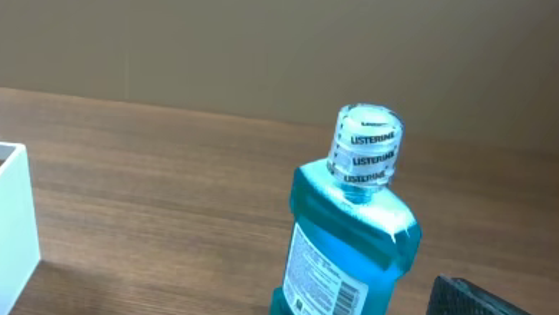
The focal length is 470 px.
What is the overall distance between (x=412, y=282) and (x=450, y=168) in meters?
0.222

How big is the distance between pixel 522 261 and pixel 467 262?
0.050 meters

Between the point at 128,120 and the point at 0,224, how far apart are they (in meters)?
0.316

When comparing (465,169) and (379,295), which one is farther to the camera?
(465,169)

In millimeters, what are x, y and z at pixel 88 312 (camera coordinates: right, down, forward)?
(-132, 108, 314)

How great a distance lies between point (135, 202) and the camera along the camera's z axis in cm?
43.1

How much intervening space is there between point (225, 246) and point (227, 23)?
299mm

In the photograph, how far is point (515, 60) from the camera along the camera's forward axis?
0.586 m

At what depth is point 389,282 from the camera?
0.797ft

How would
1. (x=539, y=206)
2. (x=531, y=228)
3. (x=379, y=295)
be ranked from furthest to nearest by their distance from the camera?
(x=539, y=206)
(x=531, y=228)
(x=379, y=295)

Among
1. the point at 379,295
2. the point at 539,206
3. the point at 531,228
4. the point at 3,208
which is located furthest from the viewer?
the point at 539,206

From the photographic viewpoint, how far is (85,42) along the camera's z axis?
58.3 cm

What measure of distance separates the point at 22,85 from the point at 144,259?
404mm

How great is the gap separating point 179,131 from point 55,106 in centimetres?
17.8

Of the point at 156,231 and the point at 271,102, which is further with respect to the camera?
the point at 271,102

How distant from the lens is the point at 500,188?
21.60 inches

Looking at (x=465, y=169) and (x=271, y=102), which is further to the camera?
(x=271, y=102)

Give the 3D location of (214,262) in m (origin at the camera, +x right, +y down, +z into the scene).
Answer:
(-0.053, 0.084, 0.376)

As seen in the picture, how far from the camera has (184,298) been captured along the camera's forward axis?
340 mm

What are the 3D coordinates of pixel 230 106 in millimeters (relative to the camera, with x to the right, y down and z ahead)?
(-68, -69, 625)

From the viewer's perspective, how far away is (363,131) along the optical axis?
222 millimetres

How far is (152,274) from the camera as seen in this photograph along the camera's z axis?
0.354m

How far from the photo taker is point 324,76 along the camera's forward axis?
60.1 cm
